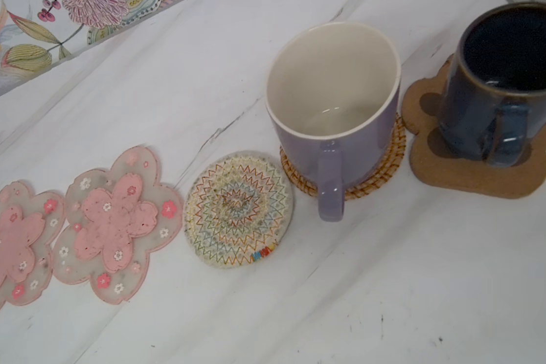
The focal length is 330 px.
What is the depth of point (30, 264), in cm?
35.5
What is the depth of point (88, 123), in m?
0.409
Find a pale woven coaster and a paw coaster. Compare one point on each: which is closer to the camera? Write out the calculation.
Pale woven coaster: pixel (236, 211), depth ~ 29.8 cm
Paw coaster: pixel (478, 177), depth ~ 24.6 cm
Comparison: 24.6 < 29.8
Closer to the camera: paw coaster
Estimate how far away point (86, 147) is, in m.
0.395
